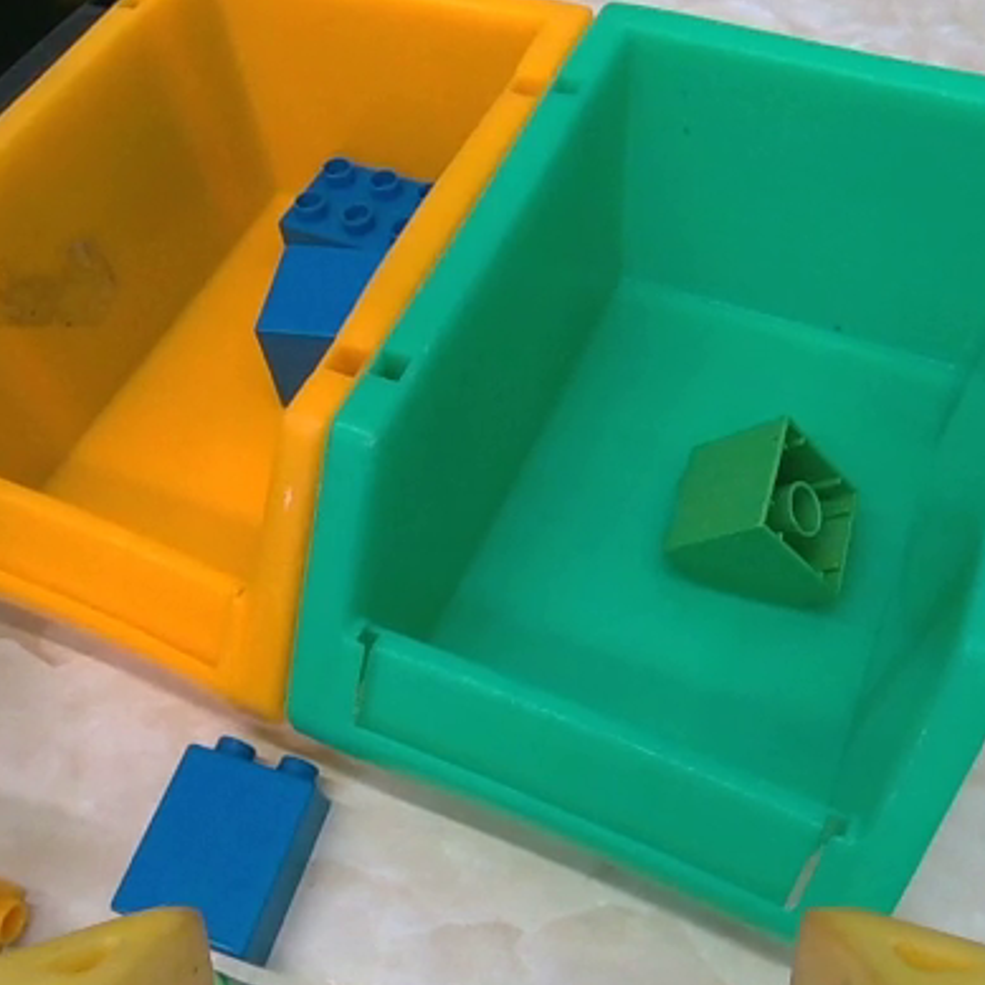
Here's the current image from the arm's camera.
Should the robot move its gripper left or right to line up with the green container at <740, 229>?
Right.
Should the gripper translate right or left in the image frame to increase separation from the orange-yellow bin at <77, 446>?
Right.
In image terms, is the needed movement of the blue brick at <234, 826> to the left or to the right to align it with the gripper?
Right.
